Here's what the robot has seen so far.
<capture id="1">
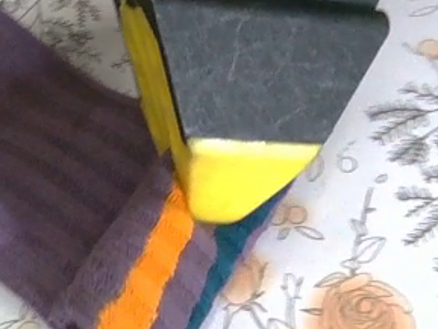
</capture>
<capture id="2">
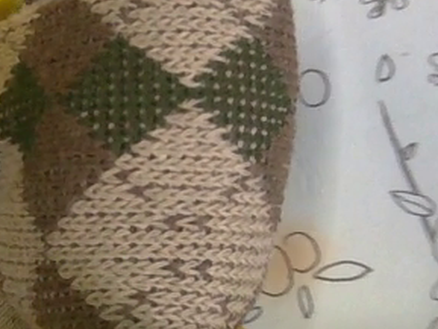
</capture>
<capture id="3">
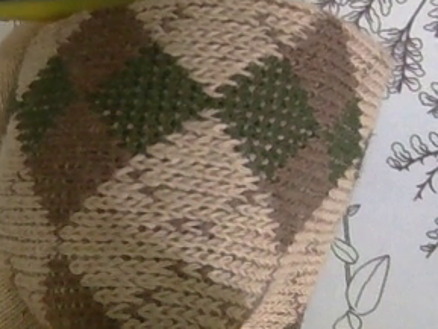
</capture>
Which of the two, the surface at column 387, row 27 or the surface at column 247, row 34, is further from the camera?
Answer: surface at column 387, row 27
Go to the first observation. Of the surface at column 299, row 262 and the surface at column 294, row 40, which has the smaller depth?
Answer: surface at column 294, row 40
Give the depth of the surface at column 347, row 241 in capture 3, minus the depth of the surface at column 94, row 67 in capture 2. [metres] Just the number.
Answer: 0.045
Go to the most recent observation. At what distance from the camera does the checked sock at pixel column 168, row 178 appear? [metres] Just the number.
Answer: 0.072
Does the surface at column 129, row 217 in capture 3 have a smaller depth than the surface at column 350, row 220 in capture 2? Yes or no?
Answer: yes
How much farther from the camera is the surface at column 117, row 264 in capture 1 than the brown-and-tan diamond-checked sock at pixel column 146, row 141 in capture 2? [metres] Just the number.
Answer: 0.074
